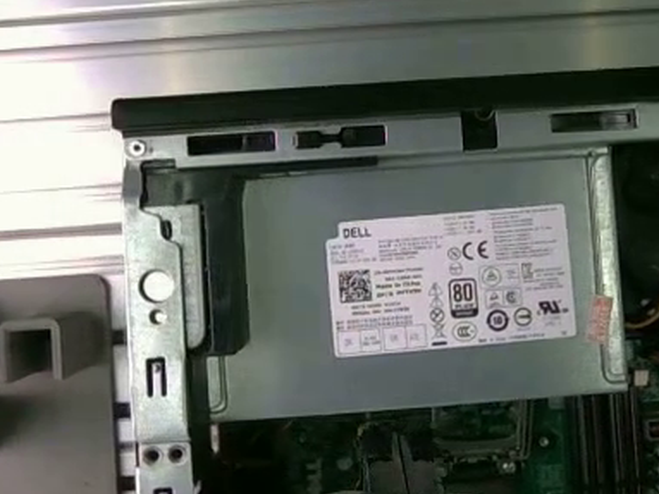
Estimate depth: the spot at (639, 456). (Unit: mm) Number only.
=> 351
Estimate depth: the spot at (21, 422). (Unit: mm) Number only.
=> 372
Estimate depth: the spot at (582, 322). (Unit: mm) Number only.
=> 216
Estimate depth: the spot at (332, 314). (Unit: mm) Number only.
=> 217
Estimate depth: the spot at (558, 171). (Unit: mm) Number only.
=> 215
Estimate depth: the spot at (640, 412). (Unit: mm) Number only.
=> 352
